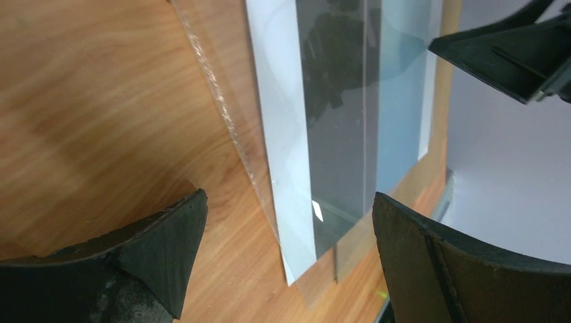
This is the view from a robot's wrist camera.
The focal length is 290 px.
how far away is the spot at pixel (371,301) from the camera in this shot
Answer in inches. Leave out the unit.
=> 15.8
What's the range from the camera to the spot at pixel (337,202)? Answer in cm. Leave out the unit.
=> 25.9
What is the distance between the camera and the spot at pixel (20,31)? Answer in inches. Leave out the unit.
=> 3.5
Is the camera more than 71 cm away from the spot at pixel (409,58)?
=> Nope.
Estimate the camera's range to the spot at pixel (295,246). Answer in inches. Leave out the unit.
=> 9.0
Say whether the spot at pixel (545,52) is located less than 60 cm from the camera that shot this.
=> Yep.
